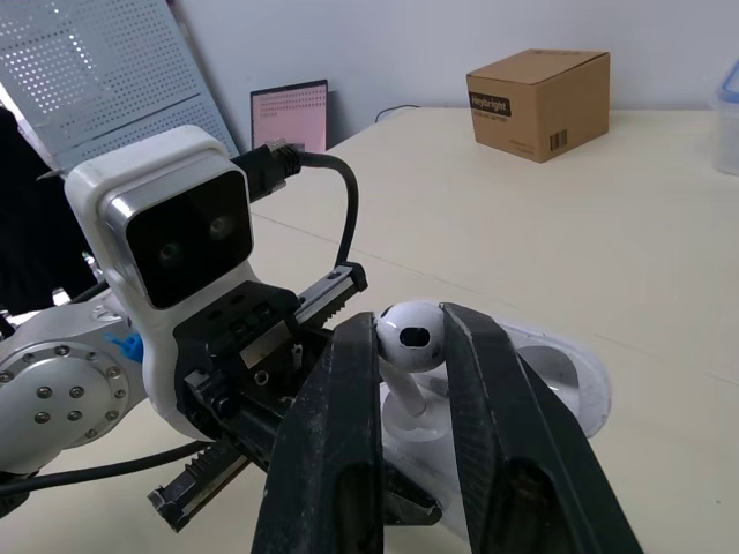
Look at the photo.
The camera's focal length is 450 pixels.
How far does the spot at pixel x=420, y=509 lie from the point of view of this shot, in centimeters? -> Roughly 10.0 cm.
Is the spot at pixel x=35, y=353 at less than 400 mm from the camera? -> Yes
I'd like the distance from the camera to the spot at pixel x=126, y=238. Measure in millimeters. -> About 124 mm from the camera.
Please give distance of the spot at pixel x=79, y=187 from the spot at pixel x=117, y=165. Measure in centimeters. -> Best guess: 1.2 cm.
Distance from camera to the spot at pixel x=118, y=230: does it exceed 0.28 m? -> No
